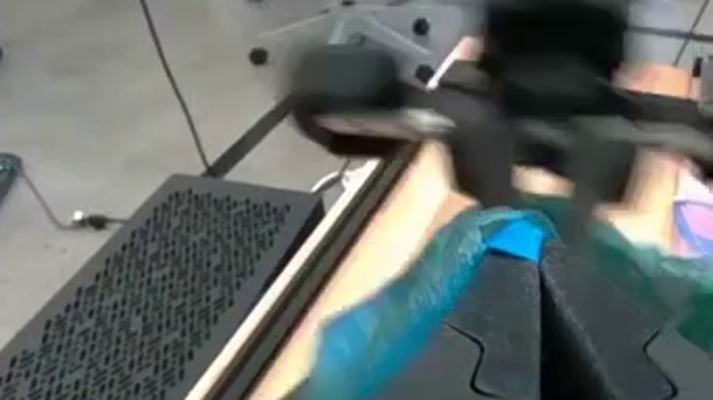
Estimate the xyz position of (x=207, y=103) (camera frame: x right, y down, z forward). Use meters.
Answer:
(-0.481, -0.326, 2.355)

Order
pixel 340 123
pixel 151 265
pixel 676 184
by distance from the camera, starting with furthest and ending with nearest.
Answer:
pixel 151 265 → pixel 676 184 → pixel 340 123

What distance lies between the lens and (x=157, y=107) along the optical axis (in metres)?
2.38

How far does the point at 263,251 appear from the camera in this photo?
919 mm

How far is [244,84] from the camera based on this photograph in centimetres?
243.5

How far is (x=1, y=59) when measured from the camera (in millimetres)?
2717

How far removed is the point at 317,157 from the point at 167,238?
3.690 feet

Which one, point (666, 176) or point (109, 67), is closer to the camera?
point (666, 176)

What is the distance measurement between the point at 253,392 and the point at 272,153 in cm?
162.2

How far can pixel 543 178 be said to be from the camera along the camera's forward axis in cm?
22.8

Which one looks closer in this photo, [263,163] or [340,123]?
[340,123]

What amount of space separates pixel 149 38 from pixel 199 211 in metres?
1.97

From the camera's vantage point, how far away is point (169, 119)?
231.1cm

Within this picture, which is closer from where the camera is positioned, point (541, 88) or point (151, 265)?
point (541, 88)

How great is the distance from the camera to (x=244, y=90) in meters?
2.41

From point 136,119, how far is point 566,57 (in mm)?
2246

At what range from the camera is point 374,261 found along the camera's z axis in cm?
60.5

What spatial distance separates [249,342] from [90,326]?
1.287ft

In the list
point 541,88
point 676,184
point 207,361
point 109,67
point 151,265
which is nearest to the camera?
point 541,88

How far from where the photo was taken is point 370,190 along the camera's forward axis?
0.66m

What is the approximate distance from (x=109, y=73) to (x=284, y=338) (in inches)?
88.92

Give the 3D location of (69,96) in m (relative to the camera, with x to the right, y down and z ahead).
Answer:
(-0.948, -0.354, 2.466)

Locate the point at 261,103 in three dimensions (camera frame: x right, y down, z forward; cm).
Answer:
(-30.3, -32.5, 232.5)
